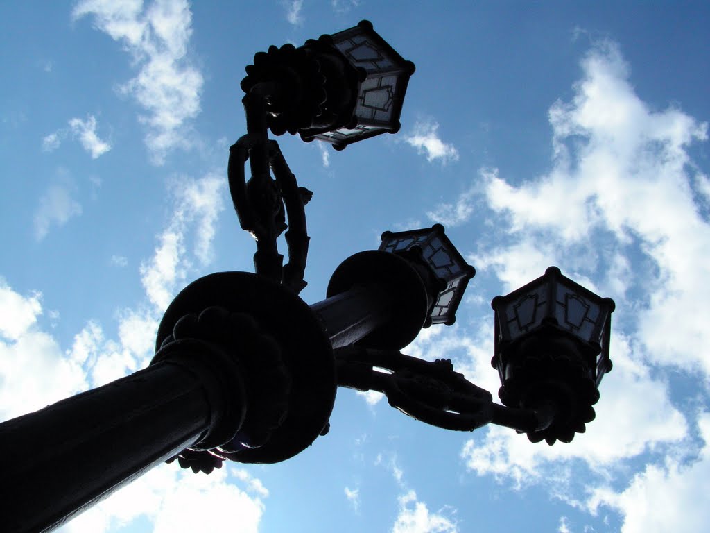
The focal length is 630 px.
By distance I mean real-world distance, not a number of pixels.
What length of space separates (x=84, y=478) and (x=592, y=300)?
5419mm

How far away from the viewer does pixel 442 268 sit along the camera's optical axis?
7.34m

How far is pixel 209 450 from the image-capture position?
11.4 ft

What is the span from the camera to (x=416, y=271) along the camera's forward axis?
6.30 m

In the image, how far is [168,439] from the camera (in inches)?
110

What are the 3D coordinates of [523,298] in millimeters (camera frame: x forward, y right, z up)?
(6586, 1762, -336)

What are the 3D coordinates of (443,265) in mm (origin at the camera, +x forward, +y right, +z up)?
(7383, 1034, 12)

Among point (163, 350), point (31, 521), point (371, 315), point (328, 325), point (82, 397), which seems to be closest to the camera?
point (31, 521)

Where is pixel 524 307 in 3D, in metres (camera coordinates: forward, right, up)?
(6.50, 1.74, -0.42)

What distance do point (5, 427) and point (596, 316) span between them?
548 cm

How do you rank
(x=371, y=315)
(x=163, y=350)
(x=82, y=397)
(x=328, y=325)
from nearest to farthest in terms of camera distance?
1. (x=82, y=397)
2. (x=163, y=350)
3. (x=328, y=325)
4. (x=371, y=315)

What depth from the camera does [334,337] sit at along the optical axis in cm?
487

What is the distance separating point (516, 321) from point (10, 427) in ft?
16.3

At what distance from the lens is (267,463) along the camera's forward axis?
13.2 feet

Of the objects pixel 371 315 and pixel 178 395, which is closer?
pixel 178 395

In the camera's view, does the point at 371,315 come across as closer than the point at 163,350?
No

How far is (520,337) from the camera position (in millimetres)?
5984

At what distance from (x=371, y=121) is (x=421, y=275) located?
2003 mm

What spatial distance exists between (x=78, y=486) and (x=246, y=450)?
5.06 ft

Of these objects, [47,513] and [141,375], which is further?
[141,375]

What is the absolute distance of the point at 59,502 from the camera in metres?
2.21

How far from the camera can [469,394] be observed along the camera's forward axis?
202 inches

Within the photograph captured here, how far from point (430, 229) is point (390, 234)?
527 mm
